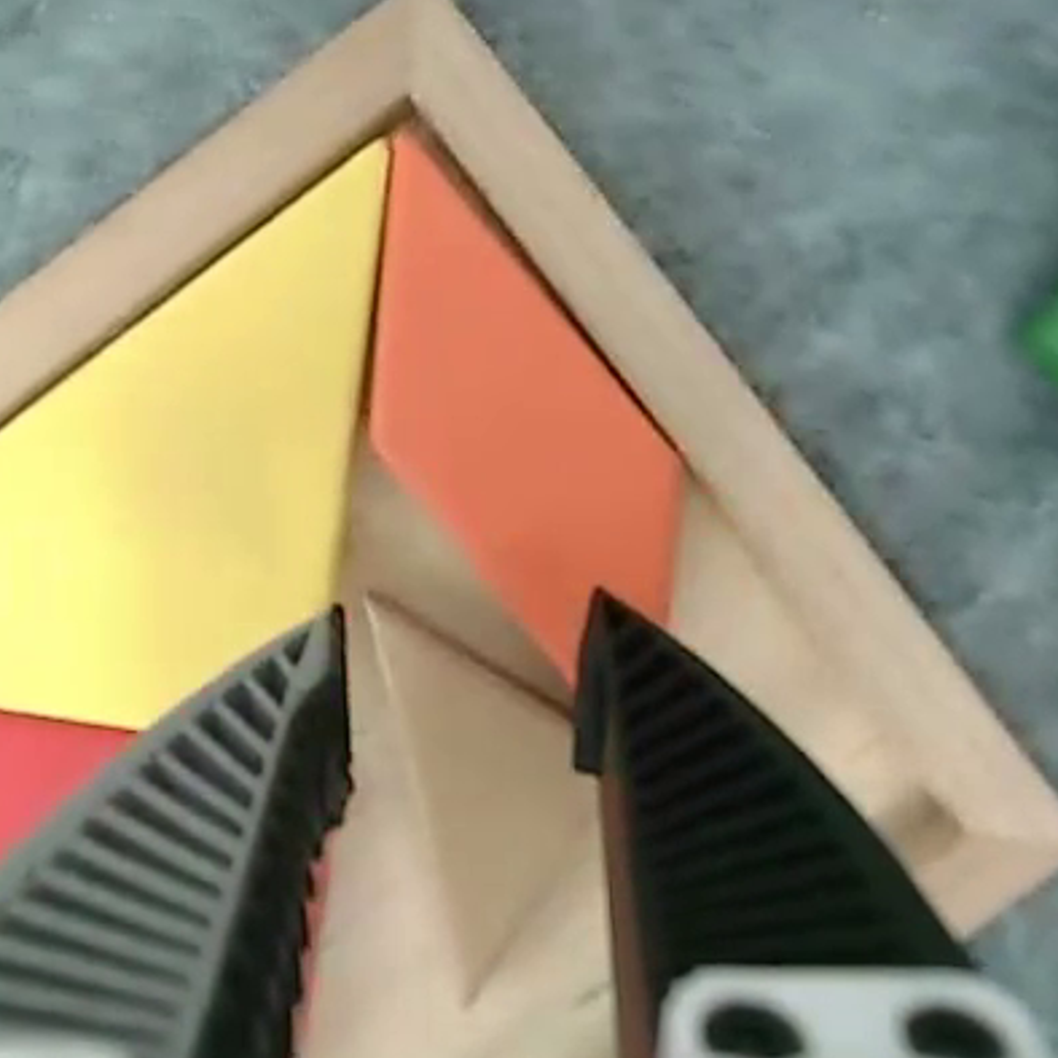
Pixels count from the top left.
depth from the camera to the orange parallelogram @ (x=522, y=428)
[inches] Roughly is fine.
5in
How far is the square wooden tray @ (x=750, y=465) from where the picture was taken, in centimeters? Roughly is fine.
13cm
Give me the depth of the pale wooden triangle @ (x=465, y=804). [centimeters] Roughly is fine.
13cm
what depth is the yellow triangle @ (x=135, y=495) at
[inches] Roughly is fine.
5in
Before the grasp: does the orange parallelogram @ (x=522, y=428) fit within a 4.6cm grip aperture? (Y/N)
Y
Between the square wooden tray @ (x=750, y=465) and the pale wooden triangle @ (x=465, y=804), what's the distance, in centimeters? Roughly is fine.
5cm
